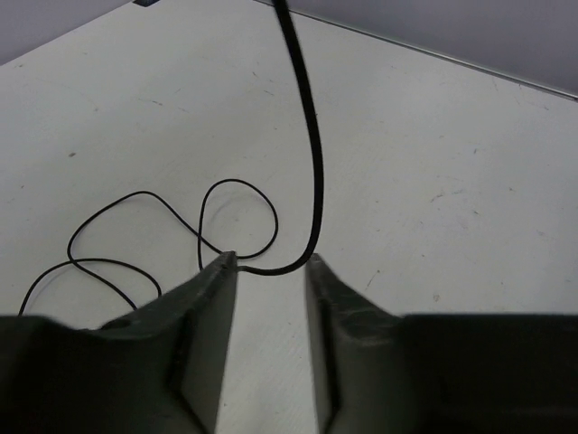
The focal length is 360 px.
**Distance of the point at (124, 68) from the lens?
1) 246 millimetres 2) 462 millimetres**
2

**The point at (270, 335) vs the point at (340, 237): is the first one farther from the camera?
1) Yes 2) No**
2

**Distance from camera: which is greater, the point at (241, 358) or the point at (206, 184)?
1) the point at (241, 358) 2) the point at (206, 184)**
2

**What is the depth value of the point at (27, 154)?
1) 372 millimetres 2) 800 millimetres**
1

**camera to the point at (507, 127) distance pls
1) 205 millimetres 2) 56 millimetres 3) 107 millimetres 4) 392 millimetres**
4

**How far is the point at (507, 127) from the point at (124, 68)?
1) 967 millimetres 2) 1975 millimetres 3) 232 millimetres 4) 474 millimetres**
4

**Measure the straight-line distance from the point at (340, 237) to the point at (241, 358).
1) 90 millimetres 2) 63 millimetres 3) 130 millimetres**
3

